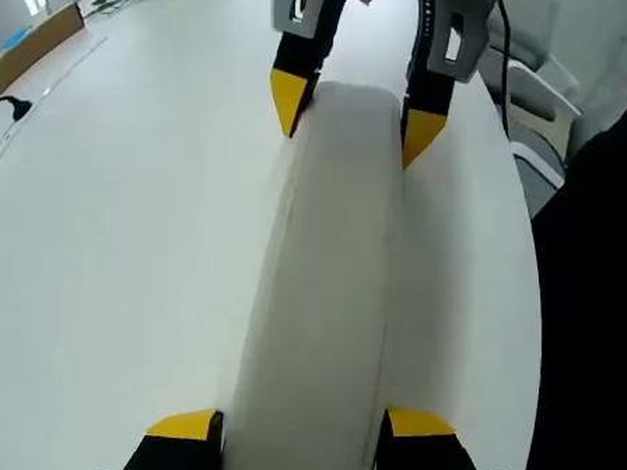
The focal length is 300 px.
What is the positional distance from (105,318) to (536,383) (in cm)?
24.2

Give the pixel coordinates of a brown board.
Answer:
(31,44)

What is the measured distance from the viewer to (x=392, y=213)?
119mm

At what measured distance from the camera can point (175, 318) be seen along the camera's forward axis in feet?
0.42

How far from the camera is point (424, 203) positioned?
0.538 feet

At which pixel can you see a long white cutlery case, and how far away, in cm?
(322, 288), 10.2 cm

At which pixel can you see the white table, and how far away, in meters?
[100,260], 0.143 meters

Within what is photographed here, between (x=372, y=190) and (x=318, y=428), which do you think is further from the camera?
(x=372, y=190)

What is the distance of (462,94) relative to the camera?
22.7cm

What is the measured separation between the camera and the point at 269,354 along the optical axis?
91mm

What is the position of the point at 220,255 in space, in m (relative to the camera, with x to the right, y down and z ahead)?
(-0.047, 0.010, 0.146)

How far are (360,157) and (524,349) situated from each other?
0.13 metres

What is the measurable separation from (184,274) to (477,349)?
0.507 feet

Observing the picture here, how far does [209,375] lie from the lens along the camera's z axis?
117 mm

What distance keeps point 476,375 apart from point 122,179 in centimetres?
24.4

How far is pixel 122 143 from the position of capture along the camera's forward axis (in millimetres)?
190

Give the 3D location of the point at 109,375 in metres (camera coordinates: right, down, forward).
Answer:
(-0.106, 0.068, 0.113)

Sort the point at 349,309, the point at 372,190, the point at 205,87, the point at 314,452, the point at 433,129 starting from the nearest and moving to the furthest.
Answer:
the point at 314,452 → the point at 349,309 → the point at 372,190 → the point at 433,129 → the point at 205,87

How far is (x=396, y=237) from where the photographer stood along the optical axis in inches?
4.59

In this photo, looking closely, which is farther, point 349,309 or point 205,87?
point 205,87
